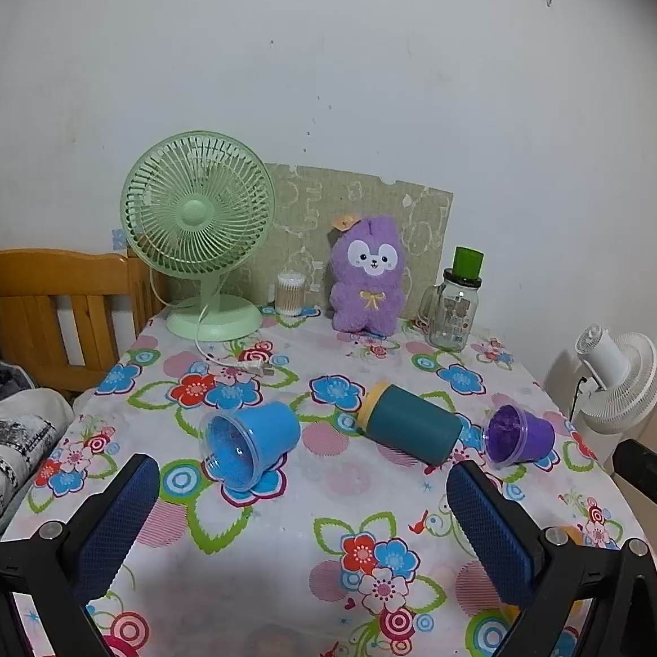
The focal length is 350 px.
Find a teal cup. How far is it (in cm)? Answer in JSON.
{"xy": [411, 424], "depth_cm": 34.5}
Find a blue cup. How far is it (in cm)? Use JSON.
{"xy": [250, 441], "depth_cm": 28.1}
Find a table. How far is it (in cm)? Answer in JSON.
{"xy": [276, 551], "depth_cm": 25.3}
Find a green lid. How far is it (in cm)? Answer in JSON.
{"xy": [468, 263], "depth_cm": 53.1}
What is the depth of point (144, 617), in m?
0.182
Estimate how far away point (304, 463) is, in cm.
34.7
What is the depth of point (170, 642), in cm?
16.9
